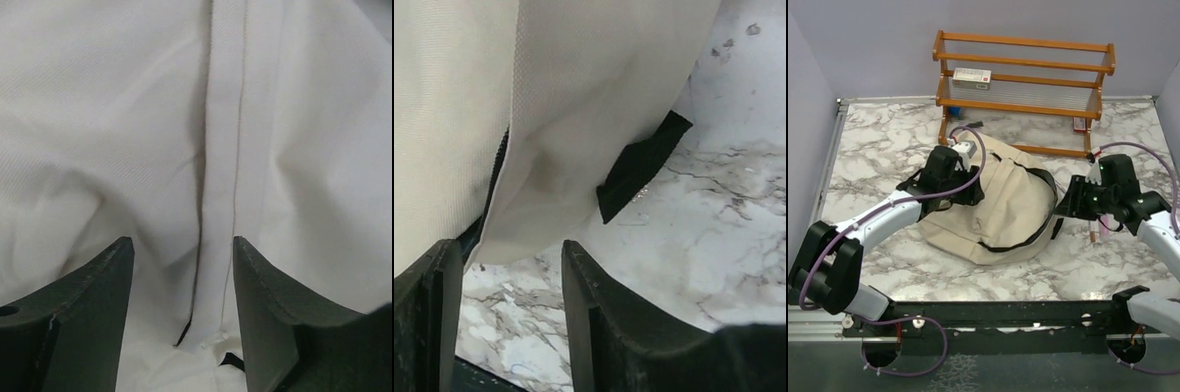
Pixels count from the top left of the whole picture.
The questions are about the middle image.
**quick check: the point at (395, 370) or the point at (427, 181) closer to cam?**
point at (395, 370)

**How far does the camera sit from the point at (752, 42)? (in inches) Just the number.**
9.0

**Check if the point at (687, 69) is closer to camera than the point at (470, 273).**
Yes.

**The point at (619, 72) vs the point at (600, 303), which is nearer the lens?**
point at (600, 303)

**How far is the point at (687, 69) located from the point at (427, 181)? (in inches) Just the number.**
4.9

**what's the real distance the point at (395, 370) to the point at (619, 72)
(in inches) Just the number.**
5.1

